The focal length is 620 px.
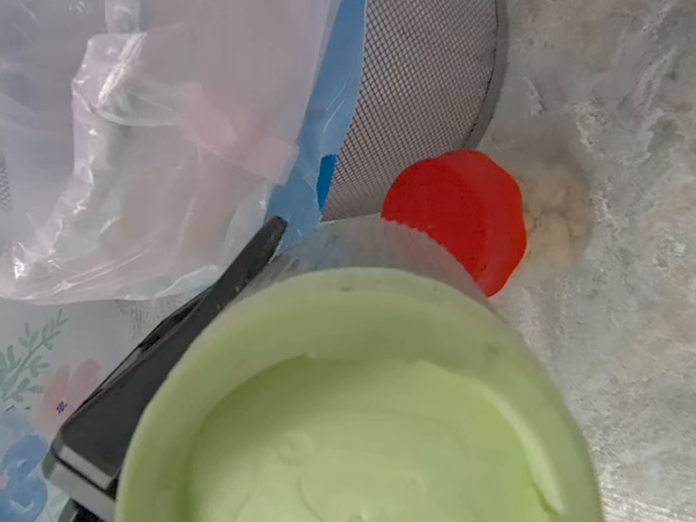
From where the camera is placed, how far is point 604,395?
0.381 meters

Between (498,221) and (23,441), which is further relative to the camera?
(23,441)

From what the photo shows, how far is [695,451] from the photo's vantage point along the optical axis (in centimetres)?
35.0

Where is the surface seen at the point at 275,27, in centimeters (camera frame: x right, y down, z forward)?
(-2.7, -7.9, 22.5)

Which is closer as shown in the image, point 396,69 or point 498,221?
point 498,221

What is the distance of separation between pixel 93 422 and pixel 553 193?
12.30 inches

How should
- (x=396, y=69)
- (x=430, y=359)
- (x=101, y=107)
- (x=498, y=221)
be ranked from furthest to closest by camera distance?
(x=396, y=69)
(x=498, y=221)
(x=101, y=107)
(x=430, y=359)

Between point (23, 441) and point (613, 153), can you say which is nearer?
point (613, 153)

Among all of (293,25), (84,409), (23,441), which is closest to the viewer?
(84,409)

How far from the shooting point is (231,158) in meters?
0.232

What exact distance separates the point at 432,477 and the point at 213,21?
159 mm

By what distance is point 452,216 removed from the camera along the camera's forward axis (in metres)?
0.295

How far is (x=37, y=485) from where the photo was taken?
2.390 feet

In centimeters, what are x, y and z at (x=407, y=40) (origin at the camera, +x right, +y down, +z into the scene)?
(3.0, -10.6, 32.0)

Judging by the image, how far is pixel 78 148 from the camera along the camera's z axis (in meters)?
0.199

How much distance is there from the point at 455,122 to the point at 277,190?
16.1 cm

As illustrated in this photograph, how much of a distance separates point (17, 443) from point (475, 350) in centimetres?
76.5

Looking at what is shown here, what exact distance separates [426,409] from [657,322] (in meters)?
0.313

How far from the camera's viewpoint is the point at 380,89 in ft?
1.021

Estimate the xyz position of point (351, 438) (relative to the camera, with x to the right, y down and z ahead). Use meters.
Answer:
(0.000, 0.026, 0.095)

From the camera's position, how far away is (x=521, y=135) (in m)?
0.402

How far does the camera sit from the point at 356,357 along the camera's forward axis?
0.093 meters

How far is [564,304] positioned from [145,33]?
0.986 feet
